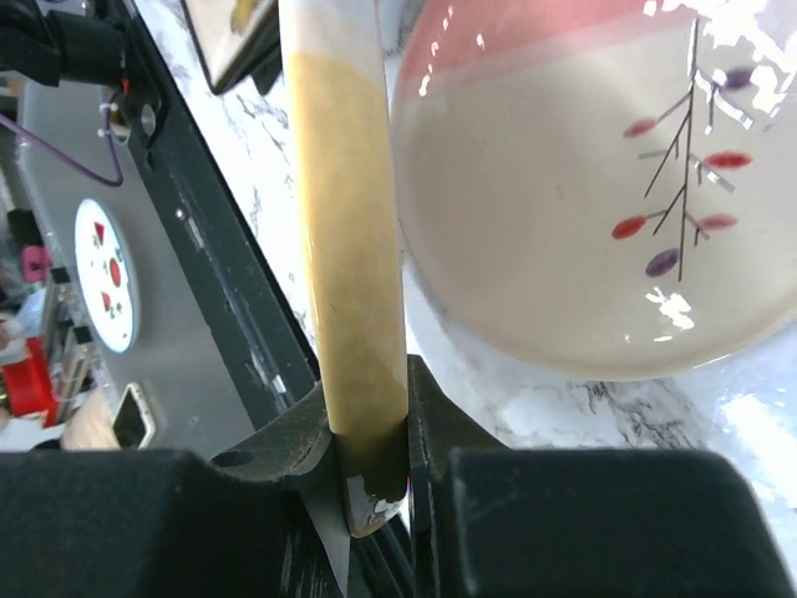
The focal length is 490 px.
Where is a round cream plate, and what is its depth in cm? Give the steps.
Location: (108, 289)
Edge pixels: (89, 200), (122, 352)
Size in pixels = sqrt((122 - 89)^2 + (352 - 200)^2) = 156 px
True size: about 20.3 cm
Depth = focal length * true size / size in pixels = 490 * 20.3 / 156 = 63.8 cm
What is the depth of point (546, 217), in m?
0.225
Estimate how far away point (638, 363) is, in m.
0.207
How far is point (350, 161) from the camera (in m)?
0.076
